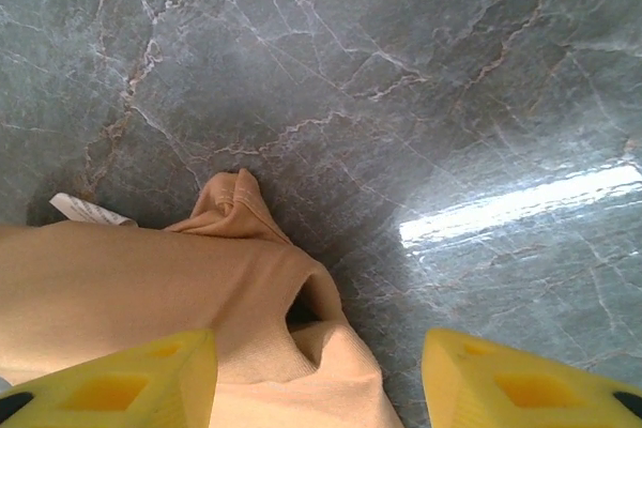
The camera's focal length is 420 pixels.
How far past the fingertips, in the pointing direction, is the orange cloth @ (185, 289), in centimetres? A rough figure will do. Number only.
3
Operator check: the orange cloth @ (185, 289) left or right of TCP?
left
